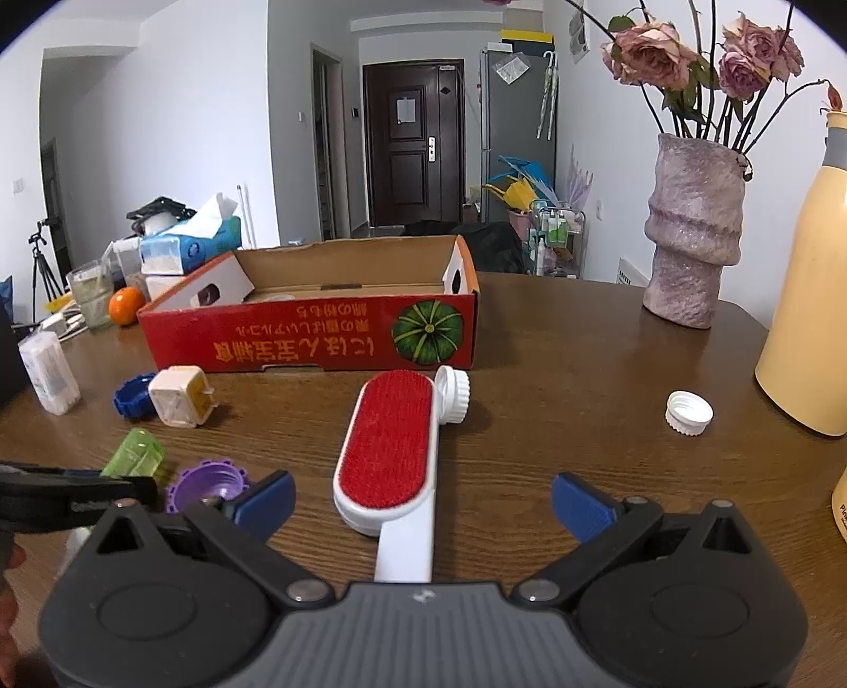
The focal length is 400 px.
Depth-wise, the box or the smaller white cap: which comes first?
smaller white cap
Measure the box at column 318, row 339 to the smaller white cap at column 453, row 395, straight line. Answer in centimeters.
13.4
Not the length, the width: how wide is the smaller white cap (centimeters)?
2.3
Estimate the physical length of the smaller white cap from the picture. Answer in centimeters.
3.8
